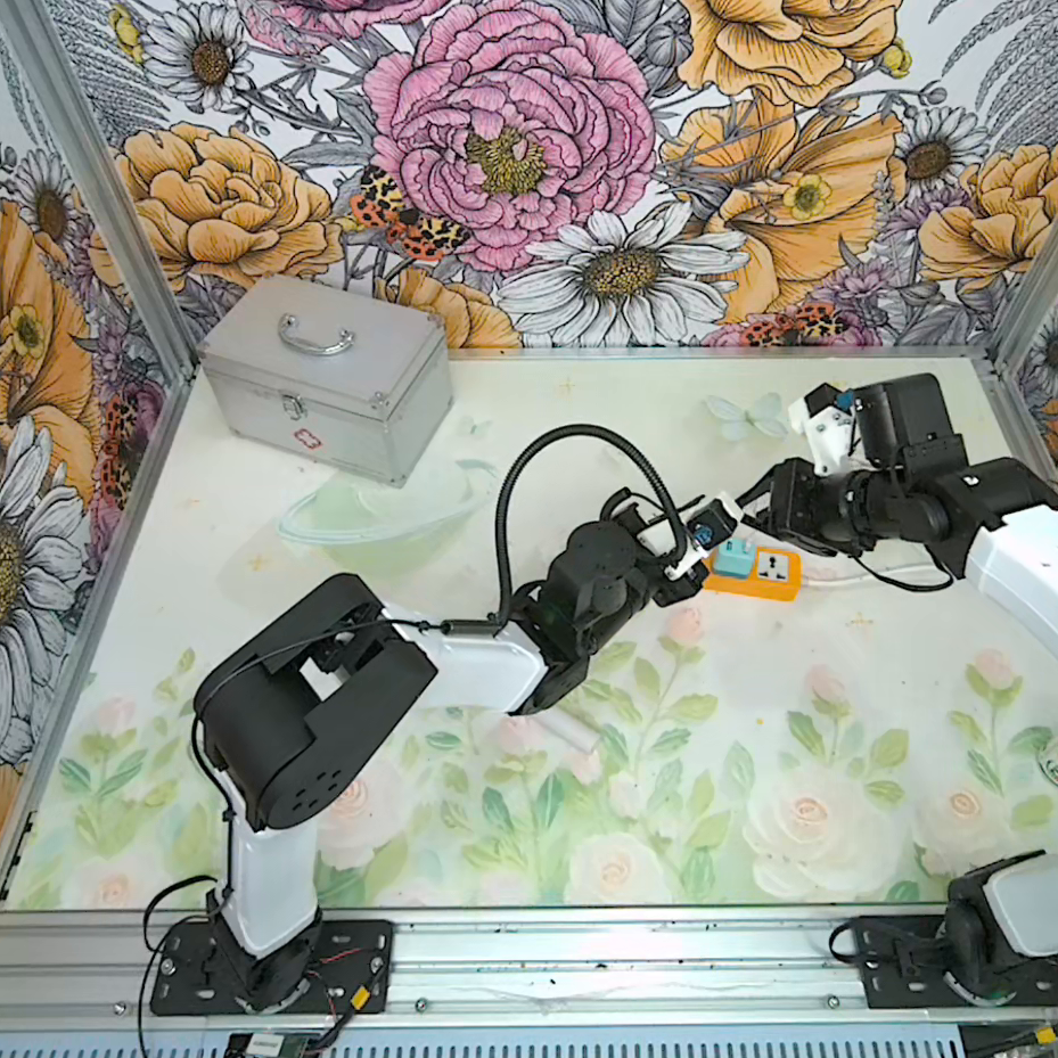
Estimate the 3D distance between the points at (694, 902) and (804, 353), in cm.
77.2
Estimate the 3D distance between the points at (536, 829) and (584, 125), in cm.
75.9
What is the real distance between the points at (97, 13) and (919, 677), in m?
1.119
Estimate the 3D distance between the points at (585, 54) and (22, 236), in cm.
63.2
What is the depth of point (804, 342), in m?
1.282
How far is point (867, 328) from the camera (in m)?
1.263
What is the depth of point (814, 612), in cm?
98.1
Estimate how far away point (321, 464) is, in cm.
111.0
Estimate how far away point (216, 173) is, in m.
1.053
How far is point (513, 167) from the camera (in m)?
1.045
